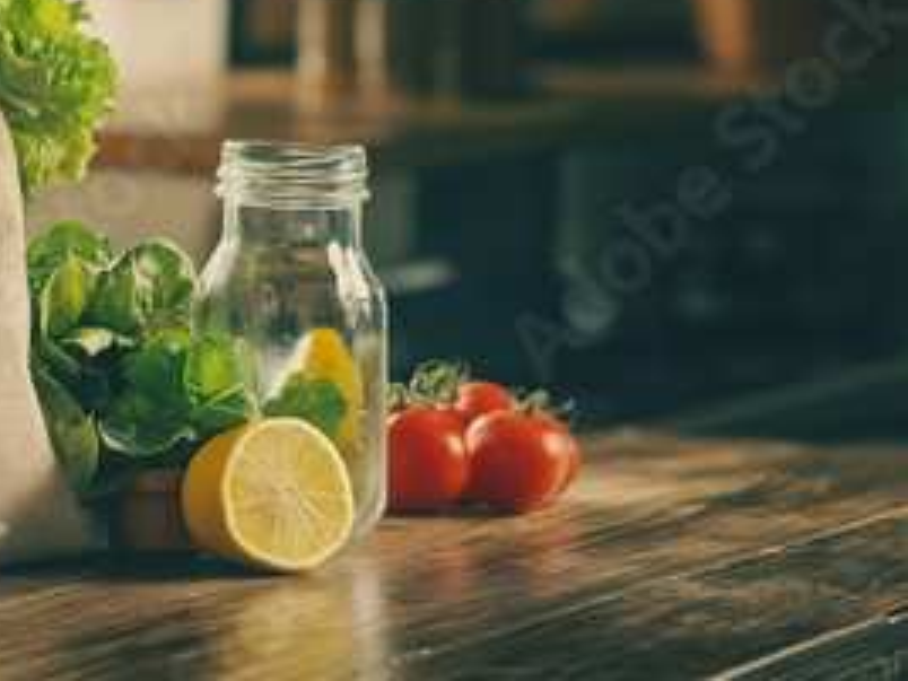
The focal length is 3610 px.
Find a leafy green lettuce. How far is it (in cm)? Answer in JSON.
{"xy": [140, 360], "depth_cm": 142.0}
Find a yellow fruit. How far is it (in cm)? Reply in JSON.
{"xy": [269, 496], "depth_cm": 139.5}
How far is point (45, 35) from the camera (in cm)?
142.2
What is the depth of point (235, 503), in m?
1.391
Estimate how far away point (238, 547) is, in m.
1.389
